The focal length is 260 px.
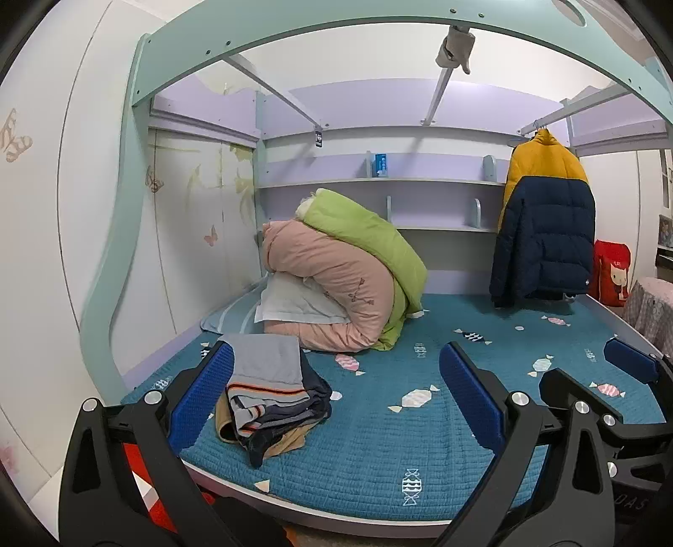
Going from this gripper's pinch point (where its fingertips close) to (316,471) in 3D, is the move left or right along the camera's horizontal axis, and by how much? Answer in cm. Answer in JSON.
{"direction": "left", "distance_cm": 4.4}

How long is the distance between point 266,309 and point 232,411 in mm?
501

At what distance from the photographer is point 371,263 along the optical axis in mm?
907

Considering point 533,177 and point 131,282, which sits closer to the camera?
point 131,282

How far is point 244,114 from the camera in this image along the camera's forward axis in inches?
45.43

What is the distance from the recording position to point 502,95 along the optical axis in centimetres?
97.7

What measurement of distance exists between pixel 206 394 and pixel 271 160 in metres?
1.553

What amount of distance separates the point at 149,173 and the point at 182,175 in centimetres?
17.1

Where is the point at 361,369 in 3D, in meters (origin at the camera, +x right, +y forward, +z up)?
(0.084, 0.827, -0.331)

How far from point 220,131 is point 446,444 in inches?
57.43

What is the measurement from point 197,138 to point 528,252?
5.012 ft

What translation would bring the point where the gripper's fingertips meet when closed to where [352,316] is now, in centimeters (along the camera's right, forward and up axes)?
(5.3, 76.6, -12.2)

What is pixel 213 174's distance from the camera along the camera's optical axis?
103.9 centimetres

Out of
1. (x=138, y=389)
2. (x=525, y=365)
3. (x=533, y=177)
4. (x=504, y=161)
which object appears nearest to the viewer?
(x=138, y=389)

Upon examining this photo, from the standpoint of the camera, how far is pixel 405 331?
105.4 cm

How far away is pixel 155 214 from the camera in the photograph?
2.439 feet

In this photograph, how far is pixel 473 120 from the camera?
1.076m

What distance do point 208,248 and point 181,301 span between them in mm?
279

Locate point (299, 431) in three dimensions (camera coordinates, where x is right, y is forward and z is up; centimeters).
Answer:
(-9.0, 52.8, -38.3)

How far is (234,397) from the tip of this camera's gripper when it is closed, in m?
0.457

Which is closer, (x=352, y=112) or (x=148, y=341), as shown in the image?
(x=148, y=341)

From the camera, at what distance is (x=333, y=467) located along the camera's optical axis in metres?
0.452

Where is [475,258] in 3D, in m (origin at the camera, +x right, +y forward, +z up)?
(0.779, 1.300, 0.076)

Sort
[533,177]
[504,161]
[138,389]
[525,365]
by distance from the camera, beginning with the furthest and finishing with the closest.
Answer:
[504,161] → [533,177] → [525,365] → [138,389]

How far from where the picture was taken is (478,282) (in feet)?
4.357

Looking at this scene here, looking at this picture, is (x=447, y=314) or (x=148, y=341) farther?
(x=447, y=314)

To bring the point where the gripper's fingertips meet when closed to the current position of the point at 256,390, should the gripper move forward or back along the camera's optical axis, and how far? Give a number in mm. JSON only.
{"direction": "forward", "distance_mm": 372}
